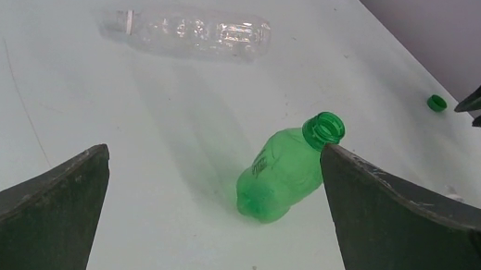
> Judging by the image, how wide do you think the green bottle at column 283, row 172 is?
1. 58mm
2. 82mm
1
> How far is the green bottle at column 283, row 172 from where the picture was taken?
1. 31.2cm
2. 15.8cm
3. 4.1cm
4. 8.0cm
1
